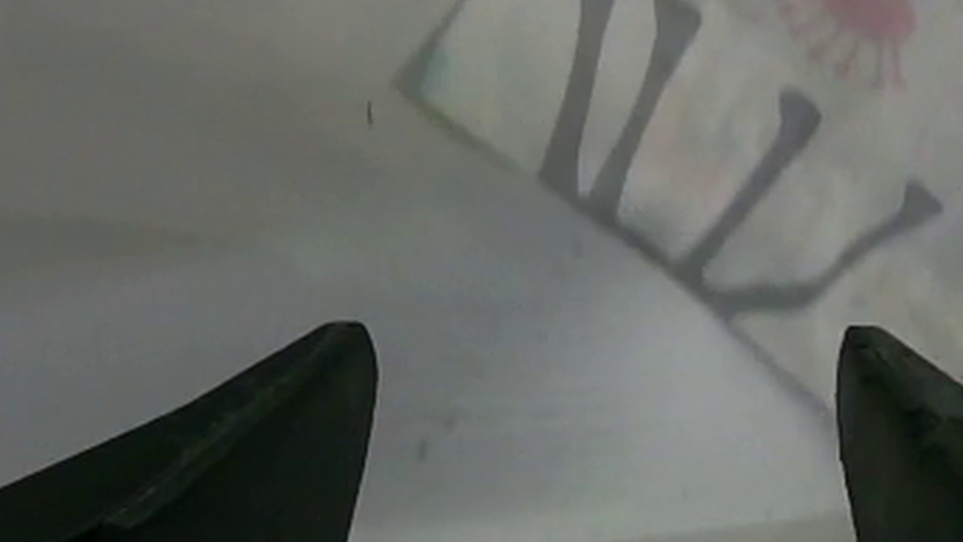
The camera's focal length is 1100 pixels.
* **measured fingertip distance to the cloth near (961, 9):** 8 cm
